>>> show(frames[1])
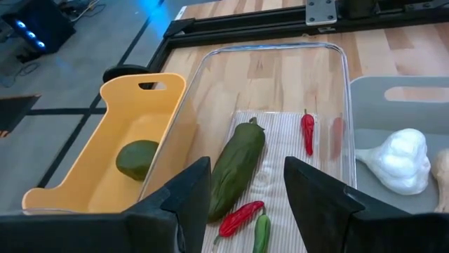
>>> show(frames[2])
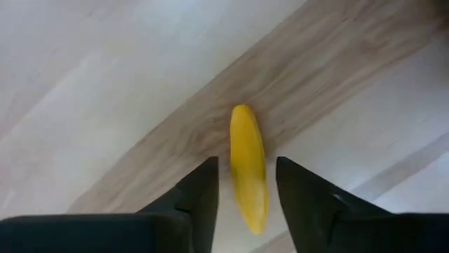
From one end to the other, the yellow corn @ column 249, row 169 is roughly 6.3 centimeters.
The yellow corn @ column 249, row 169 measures 1.6 centimeters across.
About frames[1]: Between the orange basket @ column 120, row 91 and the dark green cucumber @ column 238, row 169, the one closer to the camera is the dark green cucumber.
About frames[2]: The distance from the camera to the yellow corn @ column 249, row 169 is 10.2 centimeters.
